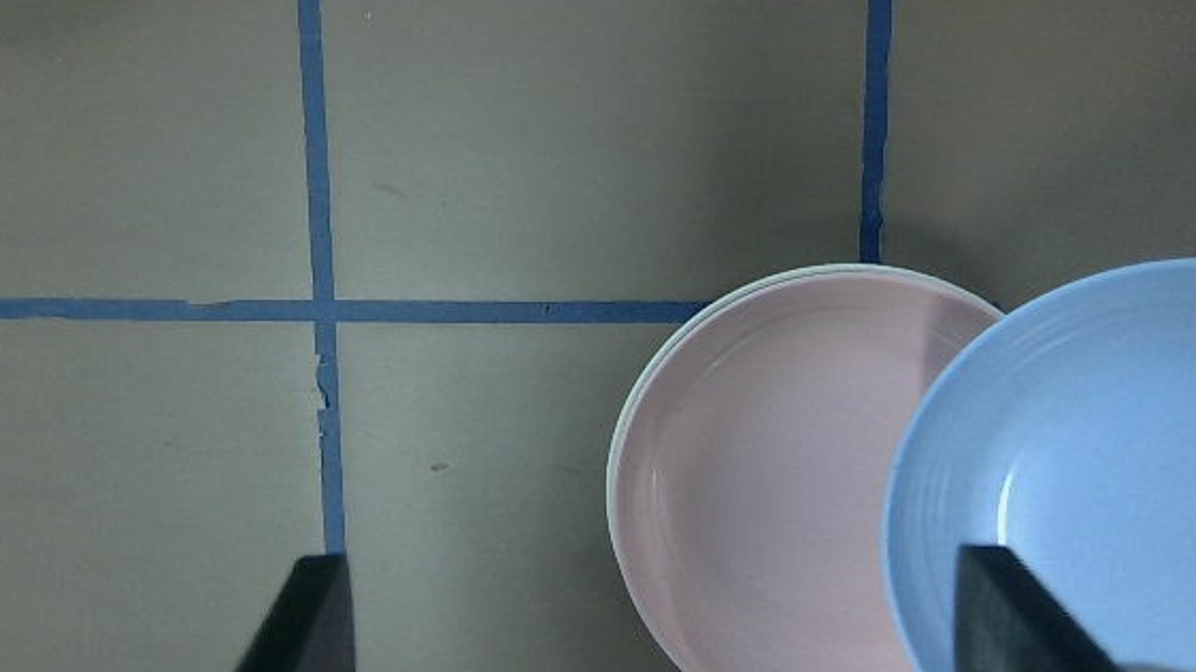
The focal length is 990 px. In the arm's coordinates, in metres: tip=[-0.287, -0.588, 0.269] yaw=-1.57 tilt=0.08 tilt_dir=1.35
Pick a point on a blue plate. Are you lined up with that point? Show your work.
Blue plate: pixel (1077, 443)
Where the gripper would land: (650, 286)
Error right in the picture ≈ 0.156 m
Error up in the picture ≈ -0.048 m
Picture right, in the arm's axes = (cos(yaw), sin(yaw)) = (cos(-1.57), sin(-1.57)) = (0.001, -1.000)
Picture up, in the arm's axes = (-sin(yaw), cos(yaw)) = (1.000, 0.001)
Move = error right * picture right + error up * picture up = 0.156 * (0.001, -1.000) + (-0.048) * (1.000, 0.001) = (-0.048, -0.156) m
Target = tip + move = (-0.287, -0.588) + (-0.048, -0.156) = (-0.335, -0.744) m
Length of the move = sqrt((-0.048)^2 + (-0.156)^2) = 0.163 m
Lined up (within 0.02 m)? 0.163 >= 0.02, so no
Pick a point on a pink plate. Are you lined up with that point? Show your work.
Pink plate: pixel (765, 422)
Where the gripper would land: (650, 286)
Error right in the picture ≈ 0.049 m
Error up in the picture ≈ -0.059 m
Picture right, in the arm's axes = (cos(yaw), sin(yaw)) = (cos(-1.57), sin(-1.57)) = (0.001, -1.000)
Picture up, in the arm's axes = (-sin(yaw), cos(yaw)) = (1.000, 0.001)
Move = error right * picture right + error up * picture up = 0.049 * (0.001, -1.000) + (-0.059) * (1.000, 0.001) = (-0.059, -0.049) m
Target = tip + move = (-0.287, -0.588) + (-0.059, -0.049) = (-0.346, -0.637) m
Length of the move = sqrt((-0.059)^2 + (-0.049)^2) = 0.077 m
Lined up (within 0.02 m)? 0.077 >= 0.02, so no
